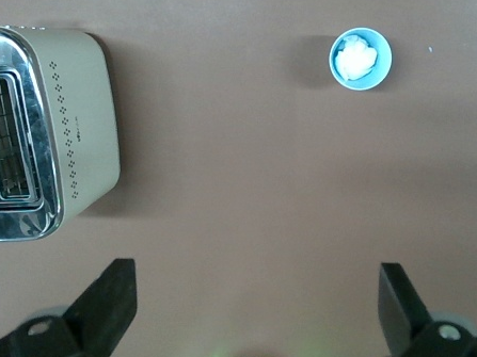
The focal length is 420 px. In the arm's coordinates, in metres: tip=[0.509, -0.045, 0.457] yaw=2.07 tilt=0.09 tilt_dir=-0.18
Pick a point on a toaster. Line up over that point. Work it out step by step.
Toaster: at (30, 130)
Where the gripper would land: (295, 121)
Offset right in the picture ~ -0.288 m
Offset up in the picture ~ 0.018 m, after correcting for the viewing angle (in raw pixels, the point is below the landing spot)
Picture right, in the arm's axes = (cos(yaw), sin(yaw)) = (cos(2.07), sin(2.07)) = (-0.479, 0.878)
Picture up, in the arm's axes = (-sin(yaw), cos(yaw)) = (-0.878, -0.479)
Move = offset right * picture right + offset up * picture up = -0.288 * (-0.479, 0.878) + 0.018 * (-0.878, -0.479) = (0.122, -0.261) m
Target = tip + move = (0.509, -0.045) + (0.122, -0.261) = (0.631, -0.306) m
Length of the move = sqrt(0.122**2 + (-0.261)**2) = 0.288 m
Lined up to begin with (within 0.02 m)? 0.288 >= 0.02, so no
